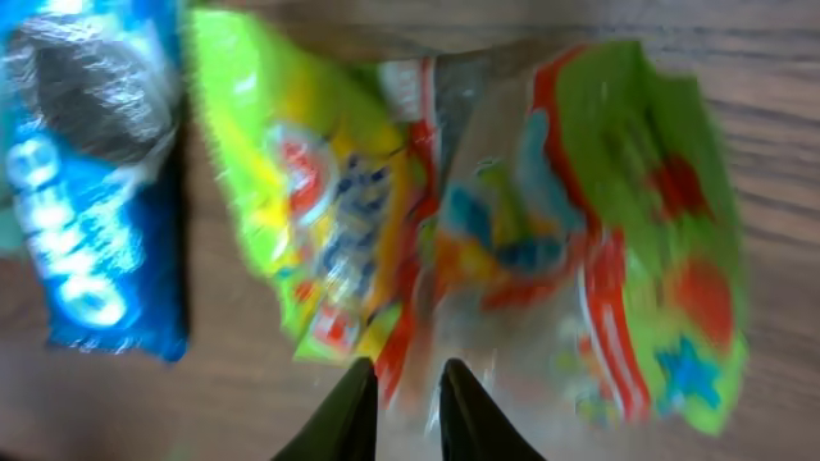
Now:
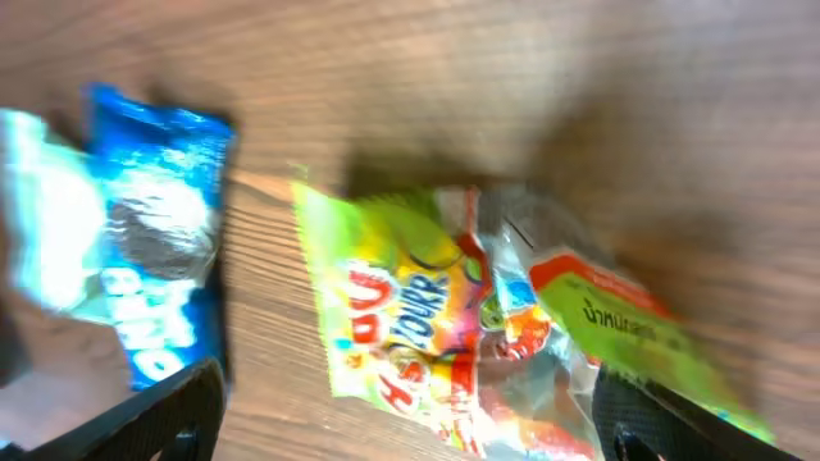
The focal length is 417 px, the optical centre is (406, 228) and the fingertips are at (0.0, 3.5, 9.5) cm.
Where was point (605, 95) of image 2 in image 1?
out of view
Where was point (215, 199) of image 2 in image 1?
[174, 44]
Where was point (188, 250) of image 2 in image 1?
[134, 118]
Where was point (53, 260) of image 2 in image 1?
out of view
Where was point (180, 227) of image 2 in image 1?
[120, 79]
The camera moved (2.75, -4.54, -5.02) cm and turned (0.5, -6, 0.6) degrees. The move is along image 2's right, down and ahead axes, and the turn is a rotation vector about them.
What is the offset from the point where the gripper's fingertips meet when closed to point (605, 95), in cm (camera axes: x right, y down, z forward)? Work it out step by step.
Match in image 1: out of view, so can't triangulate
Depth: about 13.2 cm
Right of the camera = (x - centre x) * depth / focal length = (605 - 406) * 13.2 / 417 = 6.3 cm
Down from the camera = (y - centre y) * depth / focal length = (95 - 228) * 13.2 / 417 = -4.2 cm
Offset = (right, down, depth) - fingertips = (6.3, -4.2, 13.2) - (0.0, 3.5, 9.5) = (6.3, -7.7, 3.7) cm
Between the fingers? no
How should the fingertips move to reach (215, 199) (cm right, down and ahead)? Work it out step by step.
Match in image 1: (174, 44)
Lens distortion: small
Without the rotation = (174, 44) rotated by (-0.5, 6, -0.6) degrees = (227, 60)
Disparity in y = 60 - 199 = -139 px
Pixels from centre = 60 - 228 = -168 px
Depth = (focal length * move down - pixels from centre * move ahead) / disparity = (417 * (-4.54) - (-168) * (-5.02)) / (-139) = (-1893.18 - 843.36) / (-139) = -2736.54 / (-139) = 19.7 cm
Right of the camera = (x - centre x) * depth / focal length = (215 - 406) * 19.7 / 417 = -9.0 cm
Down from the camera = (y - centre y) * depth / focal length = (199 - 228) * 19.7 / 417 = -1.4 cm
Offset = (right, down, depth) - fingertips = (-9.0, -1.4, 19.7) - (0.0, 3.5, 9.5) = (-9.0, -4.9, 10.2) cm
Between the fingers? no
